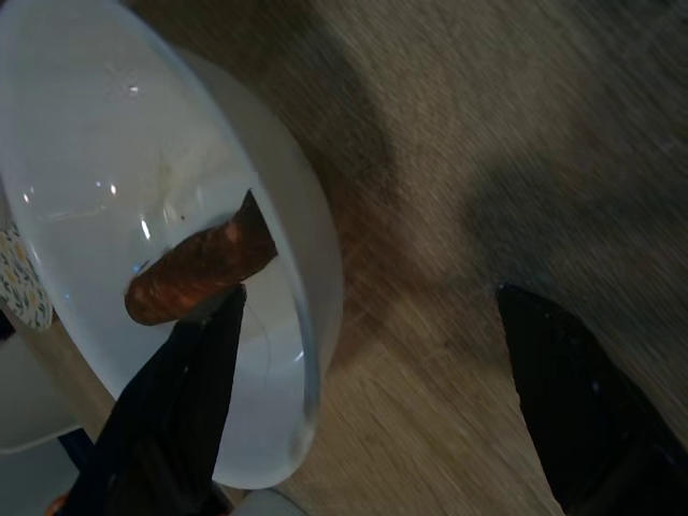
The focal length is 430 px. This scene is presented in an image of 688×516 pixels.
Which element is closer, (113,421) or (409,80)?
(113,421)

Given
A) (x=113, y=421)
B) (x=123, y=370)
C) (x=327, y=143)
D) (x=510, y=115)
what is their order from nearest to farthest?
1. (x=113, y=421)
2. (x=510, y=115)
3. (x=327, y=143)
4. (x=123, y=370)

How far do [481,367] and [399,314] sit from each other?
0.094 ft

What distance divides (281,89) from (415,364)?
0.313 feet

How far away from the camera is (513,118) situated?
0.095m

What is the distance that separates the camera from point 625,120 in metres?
0.084

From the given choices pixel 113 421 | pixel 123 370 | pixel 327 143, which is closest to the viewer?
pixel 113 421

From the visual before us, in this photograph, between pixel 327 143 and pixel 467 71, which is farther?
pixel 327 143

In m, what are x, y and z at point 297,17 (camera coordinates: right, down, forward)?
(-0.013, -0.066, 0.117)

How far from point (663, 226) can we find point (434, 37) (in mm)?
64

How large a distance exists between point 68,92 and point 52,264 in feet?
0.239

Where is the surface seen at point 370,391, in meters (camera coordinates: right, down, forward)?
(0.009, 0.048, 0.157)

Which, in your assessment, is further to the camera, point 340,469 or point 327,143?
point 340,469

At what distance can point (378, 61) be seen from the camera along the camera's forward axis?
109 mm

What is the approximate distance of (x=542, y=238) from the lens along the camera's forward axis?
0.101m

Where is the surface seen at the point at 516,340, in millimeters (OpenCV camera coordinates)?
(38, 18, 95)

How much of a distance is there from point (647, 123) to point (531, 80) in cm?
2.4

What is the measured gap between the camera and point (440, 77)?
0.101 m

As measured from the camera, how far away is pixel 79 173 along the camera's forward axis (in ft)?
0.526

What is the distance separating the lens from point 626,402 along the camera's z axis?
67 mm

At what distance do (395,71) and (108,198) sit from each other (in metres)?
0.125

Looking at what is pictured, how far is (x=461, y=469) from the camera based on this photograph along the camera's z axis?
14.4 cm

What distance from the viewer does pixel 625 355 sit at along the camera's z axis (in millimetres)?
100
